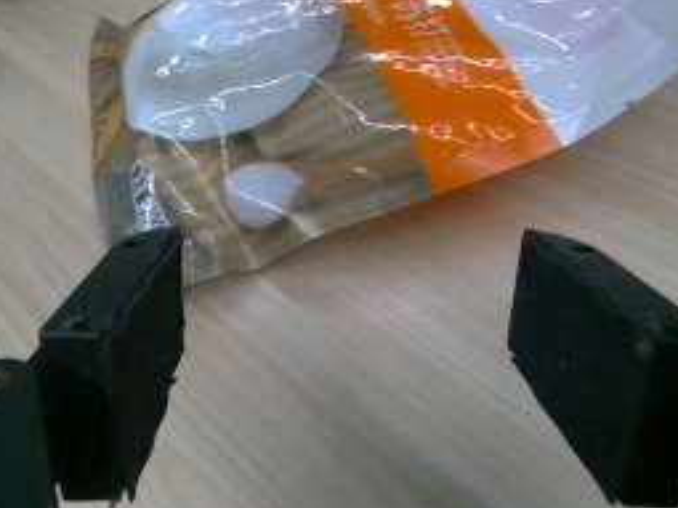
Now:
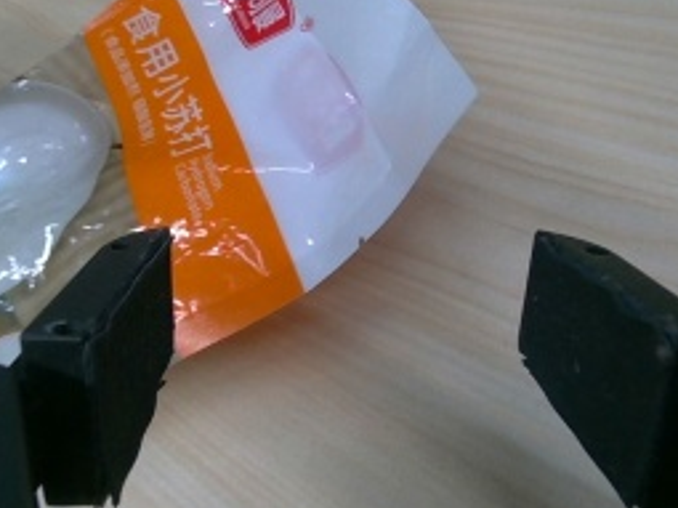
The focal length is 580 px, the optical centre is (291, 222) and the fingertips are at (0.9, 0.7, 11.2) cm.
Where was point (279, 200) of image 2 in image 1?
[526, 77]
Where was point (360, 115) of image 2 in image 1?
[616, 11]
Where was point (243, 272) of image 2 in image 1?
[494, 130]
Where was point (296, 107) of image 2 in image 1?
[539, 7]
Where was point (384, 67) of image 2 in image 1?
out of view
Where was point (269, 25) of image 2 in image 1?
out of view
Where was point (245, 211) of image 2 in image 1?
[492, 83]
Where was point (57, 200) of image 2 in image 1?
[299, 59]
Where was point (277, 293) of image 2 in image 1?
[530, 149]
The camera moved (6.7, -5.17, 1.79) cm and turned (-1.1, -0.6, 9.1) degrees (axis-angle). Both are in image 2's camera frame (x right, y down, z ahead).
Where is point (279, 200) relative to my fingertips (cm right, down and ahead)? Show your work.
Same point in image 1: (526, 77)
Lens distortion: small
Without the rotation = (526, 77) rotated by (1.1, 0.6, -9.1) degrees = (507, 28)
Disparity in x = 507 - 279 = 228 px
Pixels from centre = 507 - 291 = 216 px
Depth = (focal length * move right - pixels from centre * move ahead) / disparity = (580 * 6.7 - 216 * 1.79) / 228 = (3886 - 386.64) / 228 = 3499.36 / 228 = 15.3 cm
Right of the camera = (x - centre x) * depth / focal length = (279 - 291) * 15.3 / 580 = -0.3 cm
Down from the camera = (y - centre y) * depth / focal length = (200 - 222) * 15.3 / 580 = -0.6 cm
From the fingertips = (right, down, depth) - fingertips = (-0.3, -0.6, 15.3) - (0.9, 0.7, 11.2) = (-1.2, -1.3, 4.1) cm
Would the fingertips close on that exact spot? no
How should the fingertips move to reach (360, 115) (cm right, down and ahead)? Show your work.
Same point in image 1: (616, 11)
Lens distortion: small
Without the rotation = (616, 11) rotated by (1.1, 0.6, -9.1) degrees = (588, -53)
Disparity in x = 588 - 360 = 228 px
Pixels from centre = 588 - 291 = 297 px
Depth = (focal length * move right - pixels from centre * move ahead) / disparity = (580 * 6.7 - 297 * 1.79) / 228 = (3886 - 531.63) / 228 = 3354.37 / 228 = 14.7 cm
Right of the camera = (x - centre x) * depth / focal length = (360 - 291) * 14.7 / 580 = 1.7 cm
Down from the camera = (y - centre y) * depth / focal length = (115 - 222) * 14.7 / 580 = -2.7 cm
From the fingertips = (right, down, depth) - fingertips = (1.7, -2.7, 14.7) - (0.9, 0.7, 11.2) = (0.8, -3.4, 3.5) cm
Would the fingertips close on that exact spot? no
